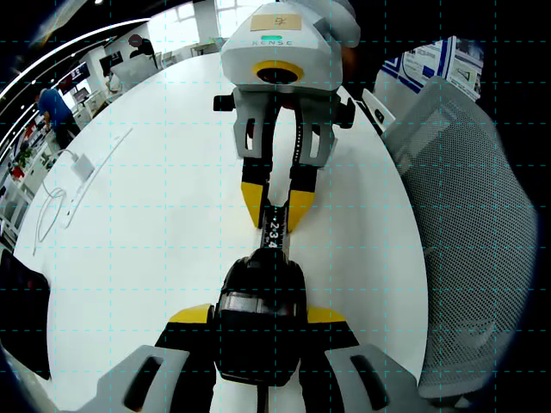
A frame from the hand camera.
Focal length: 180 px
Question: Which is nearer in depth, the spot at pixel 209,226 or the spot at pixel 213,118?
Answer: The spot at pixel 209,226

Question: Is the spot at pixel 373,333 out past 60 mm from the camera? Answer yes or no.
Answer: Yes

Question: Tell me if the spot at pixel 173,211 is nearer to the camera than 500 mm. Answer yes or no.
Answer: Yes

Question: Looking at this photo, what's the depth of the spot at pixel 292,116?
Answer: 306 mm

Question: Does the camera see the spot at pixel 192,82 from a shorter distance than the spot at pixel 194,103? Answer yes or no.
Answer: No

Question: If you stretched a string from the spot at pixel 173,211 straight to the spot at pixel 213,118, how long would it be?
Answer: 221 mm

